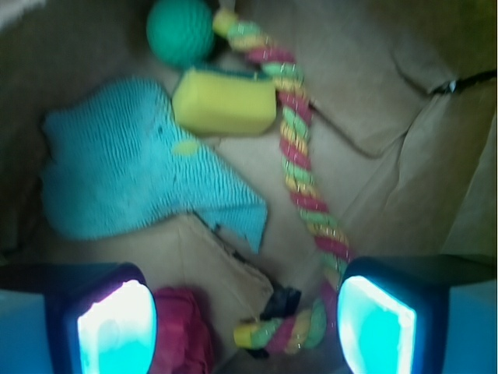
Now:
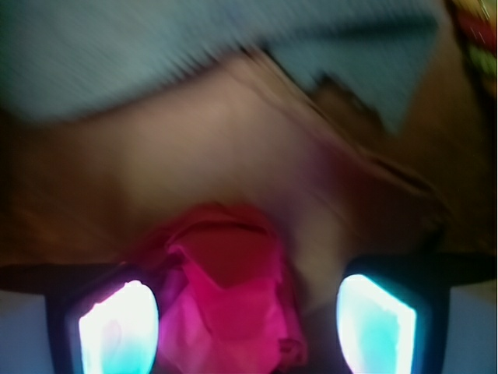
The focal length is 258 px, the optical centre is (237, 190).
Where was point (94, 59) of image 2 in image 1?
[116, 215]
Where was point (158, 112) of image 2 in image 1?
[141, 237]
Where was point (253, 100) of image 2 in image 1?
[189, 233]
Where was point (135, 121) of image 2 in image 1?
[129, 241]
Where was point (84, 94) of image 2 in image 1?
[108, 229]
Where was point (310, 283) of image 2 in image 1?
[222, 339]
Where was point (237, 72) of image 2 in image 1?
[182, 221]
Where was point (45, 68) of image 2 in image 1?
[90, 215]
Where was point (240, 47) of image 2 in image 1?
[179, 216]
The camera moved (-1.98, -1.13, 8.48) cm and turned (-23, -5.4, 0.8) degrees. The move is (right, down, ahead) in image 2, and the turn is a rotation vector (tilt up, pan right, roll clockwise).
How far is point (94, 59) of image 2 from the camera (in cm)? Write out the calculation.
Same point in image 1: (116, 215)
Lens distortion: too large to triangulate
Depth by eye ~ 6.5 cm
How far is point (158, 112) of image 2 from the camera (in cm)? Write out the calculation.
Same point in image 1: (141, 237)
Lens distortion: small
Without the rotation = (141, 237) rotated by (23, 5.4, -0.8) degrees = (167, 133)
Disparity in y = 133 - 112 = 21 px
Pixels from centre = 133 - 190 = -57 px
Depth = (focal length * move down - pixels from centre * move ahead) / disparity = (258 * (-1.13) - (-57) * 8.48) / 21 = (-291.54 - (-483.36)) / 21 = 191.82 / 21 = 9.1 cm
